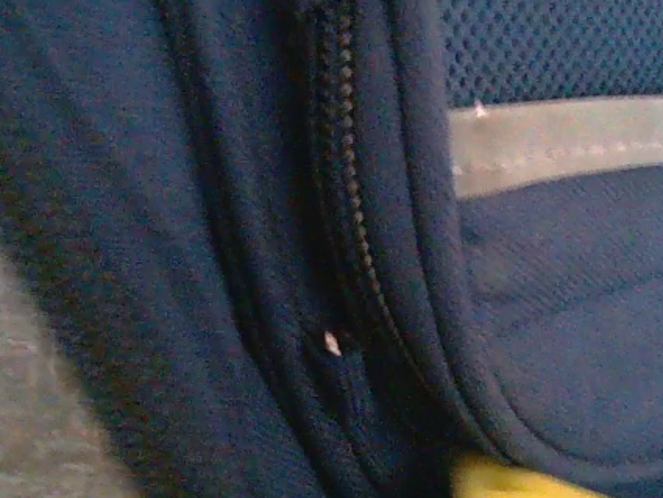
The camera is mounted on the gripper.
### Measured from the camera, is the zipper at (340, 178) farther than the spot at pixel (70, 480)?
No.

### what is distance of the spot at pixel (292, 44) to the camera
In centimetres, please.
6.9 centimetres.

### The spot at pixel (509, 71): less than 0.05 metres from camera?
No.

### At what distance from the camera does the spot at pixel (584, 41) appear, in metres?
0.082 metres.

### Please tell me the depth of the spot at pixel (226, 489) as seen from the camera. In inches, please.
2.5 inches.

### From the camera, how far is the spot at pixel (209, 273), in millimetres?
66 millimetres.

